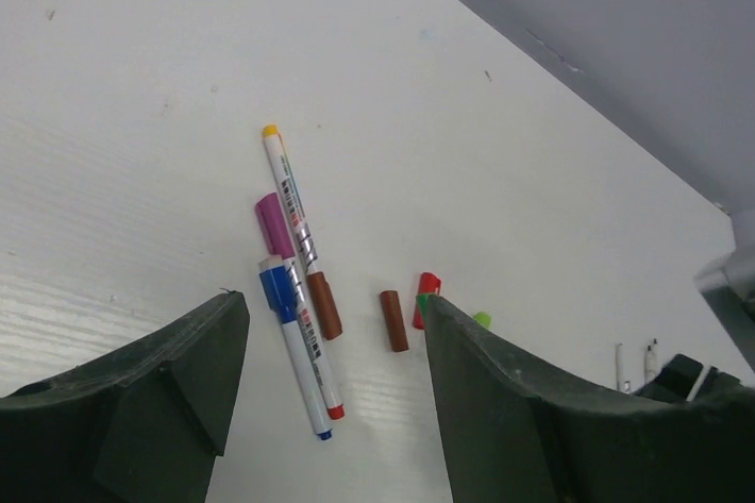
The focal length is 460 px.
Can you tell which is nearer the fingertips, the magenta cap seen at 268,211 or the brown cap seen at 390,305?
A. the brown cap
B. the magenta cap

B

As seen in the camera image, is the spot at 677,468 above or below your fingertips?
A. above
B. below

B

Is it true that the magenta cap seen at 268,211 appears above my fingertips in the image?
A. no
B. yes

B

